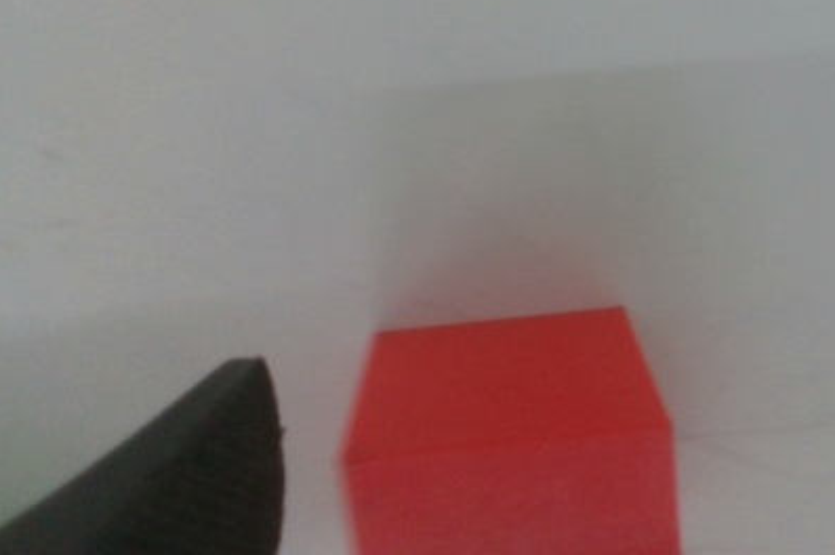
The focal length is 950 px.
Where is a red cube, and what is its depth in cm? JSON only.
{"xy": [505, 459], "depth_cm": 14.3}
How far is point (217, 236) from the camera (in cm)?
18.4
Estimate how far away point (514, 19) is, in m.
0.18
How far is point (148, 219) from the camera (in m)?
0.18
